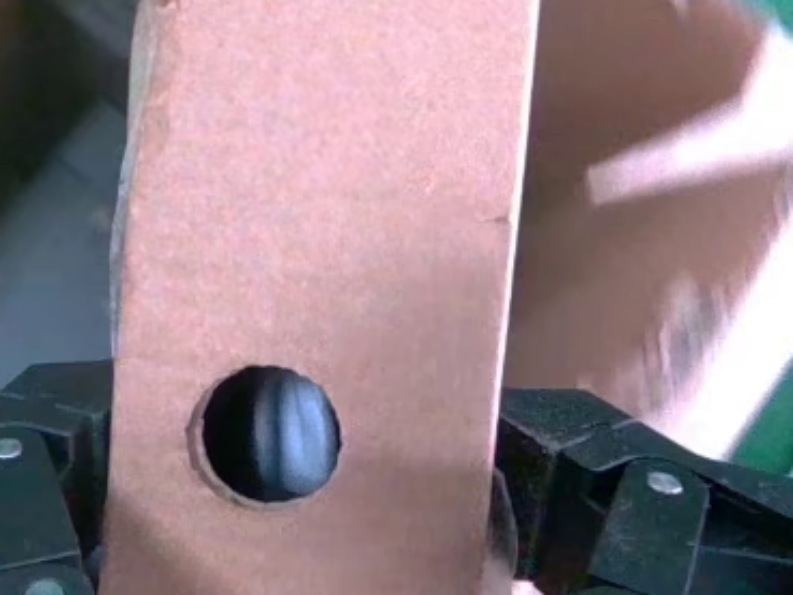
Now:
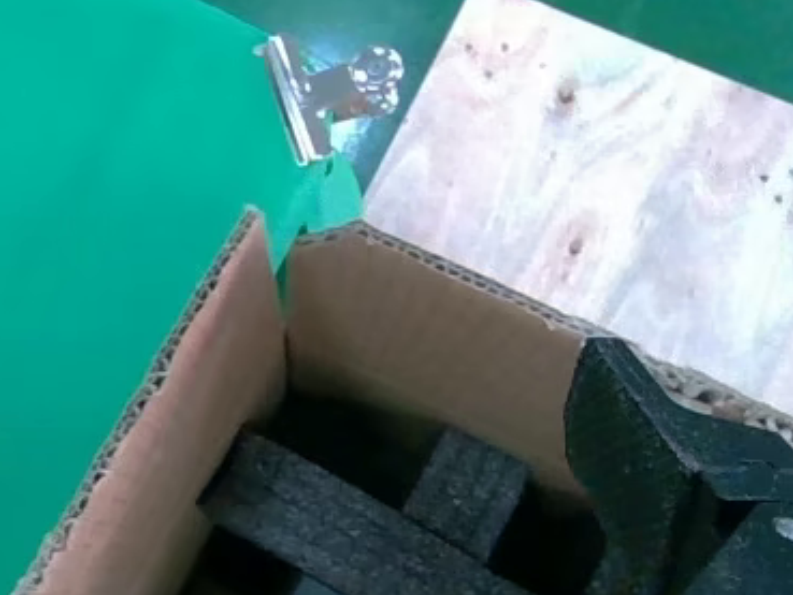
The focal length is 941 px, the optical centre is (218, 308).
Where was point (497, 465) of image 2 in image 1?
hidden
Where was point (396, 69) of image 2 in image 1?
out of view
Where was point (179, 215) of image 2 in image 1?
out of view
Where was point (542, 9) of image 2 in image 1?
out of view
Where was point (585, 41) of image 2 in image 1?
out of view
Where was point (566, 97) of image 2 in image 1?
out of view
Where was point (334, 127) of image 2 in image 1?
out of view
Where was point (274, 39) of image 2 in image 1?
out of view
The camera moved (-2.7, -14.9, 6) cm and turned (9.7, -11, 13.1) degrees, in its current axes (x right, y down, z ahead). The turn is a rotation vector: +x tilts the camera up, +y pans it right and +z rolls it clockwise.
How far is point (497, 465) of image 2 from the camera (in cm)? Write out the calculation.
Match in image 1: hidden, so can't triangulate
Depth by eye ≈ 40.5 cm
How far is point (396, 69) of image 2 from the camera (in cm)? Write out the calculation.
Match in image 1: out of view, so can't triangulate
Depth by eye ≈ 49.9 cm
